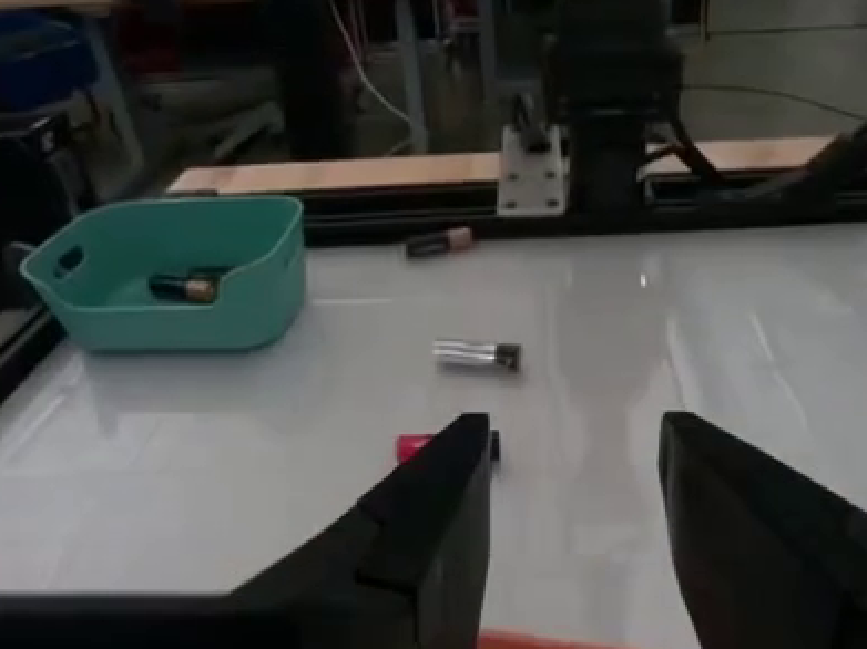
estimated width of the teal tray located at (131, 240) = 159mm
